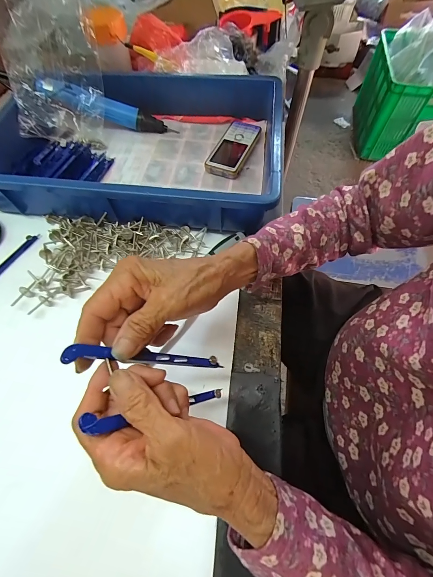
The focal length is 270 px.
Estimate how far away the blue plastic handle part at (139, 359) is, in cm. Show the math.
Edge pixels: (61, 353), (216, 357)
Real size across the line of sight ≈ 11.7 cm
Size in pixels = √((216 − 61)² + (357 − 353)²) = 155 px
Depth = focal length × real size ÷ size in pixels = 270 × 11.7 ÷ 155 = 20.4 cm
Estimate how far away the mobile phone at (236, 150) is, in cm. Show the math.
Edge pixels: (248, 122), (216, 175)
Real size across the line of sight ≈ 10.4 cm
Size in pixels = √((248 − 216)² + (175 − 122)²) = 62 px
Depth = focal length × real size ÷ size in pixels = 270 × 10.4 ÷ 62 = 45.3 cm
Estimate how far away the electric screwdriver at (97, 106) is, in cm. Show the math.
Edge pixels: (35, 86), (177, 131)
Real size across the line of sight ≈ 25.7 cm
Size in pixels = √((177 − 35)² + (131 − 86)²) = 149 px
Depth = focal length × real size ÷ size in pixels = 270 × 25.7 ÷ 149 = 46.6 cm
